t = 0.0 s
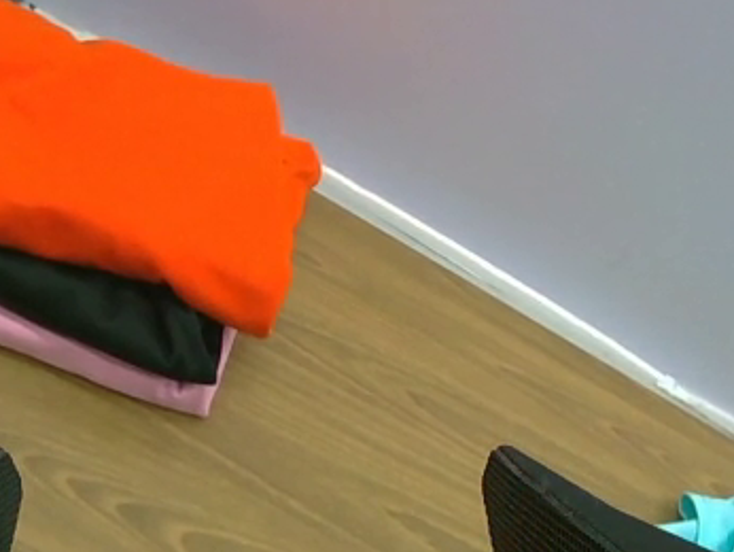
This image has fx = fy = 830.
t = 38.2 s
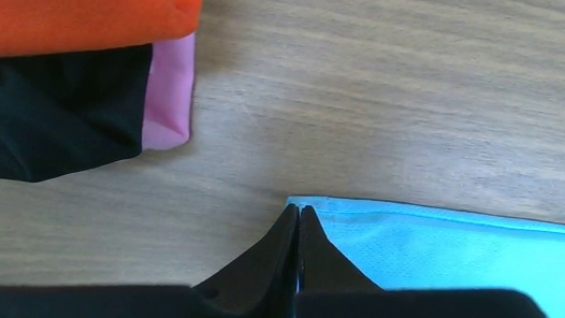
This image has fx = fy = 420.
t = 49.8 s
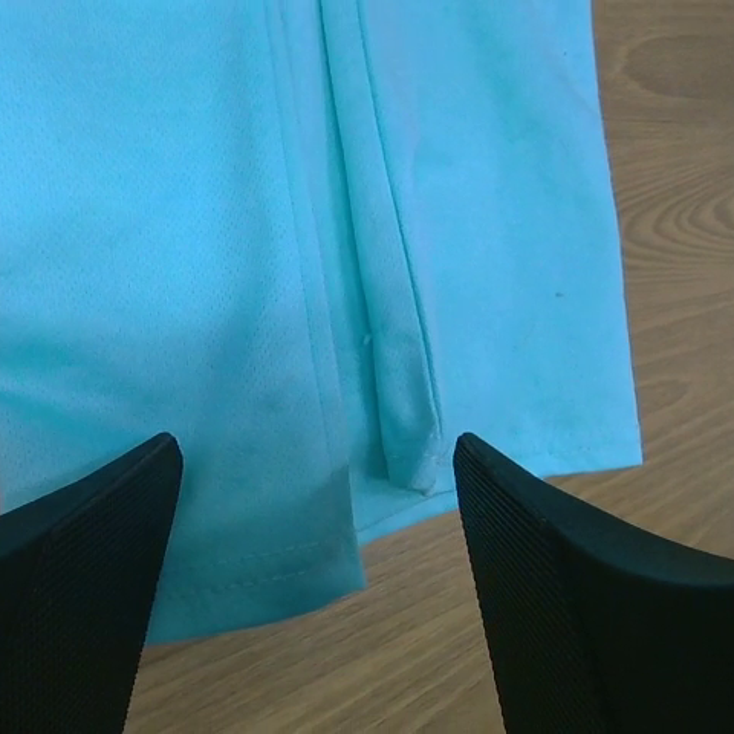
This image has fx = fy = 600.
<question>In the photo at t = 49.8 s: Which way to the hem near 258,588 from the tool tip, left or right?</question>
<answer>left</answer>
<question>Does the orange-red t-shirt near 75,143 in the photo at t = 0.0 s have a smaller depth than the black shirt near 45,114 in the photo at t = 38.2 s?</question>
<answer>no</answer>
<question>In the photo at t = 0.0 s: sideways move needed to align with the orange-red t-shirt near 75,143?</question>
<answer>left by 10.1 cm</answer>
